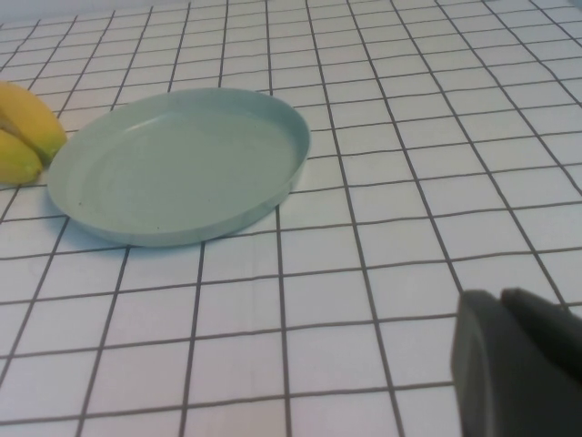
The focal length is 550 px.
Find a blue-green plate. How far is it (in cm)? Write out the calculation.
Location: (182, 163)
Edge pixels: (49, 190), (310, 146)
Span in the image = √((310 − 49)² + (190 − 146)²) = 265 px
True span ≈ 19.4 cm
Distance from the camera = focal length × true span / span in the image = 550 × 19.4 / 265 = 40.3 cm
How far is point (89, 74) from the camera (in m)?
0.619
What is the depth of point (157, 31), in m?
0.709
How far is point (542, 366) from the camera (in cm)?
8.4
